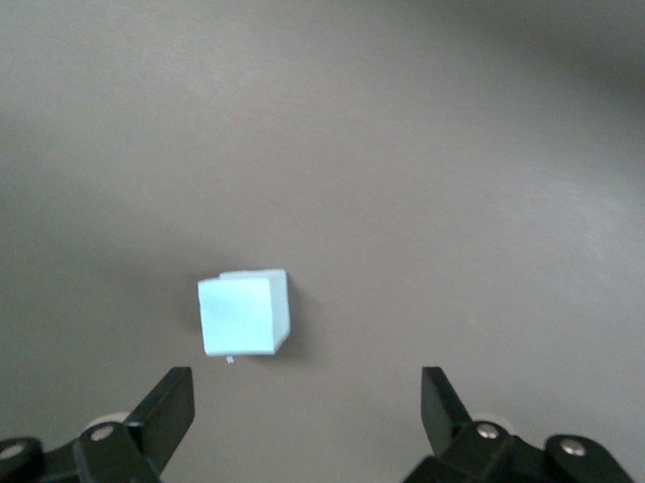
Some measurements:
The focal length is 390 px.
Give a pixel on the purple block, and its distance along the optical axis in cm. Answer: I can't spot any purple block.
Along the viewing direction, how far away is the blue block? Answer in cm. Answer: 31.6 cm
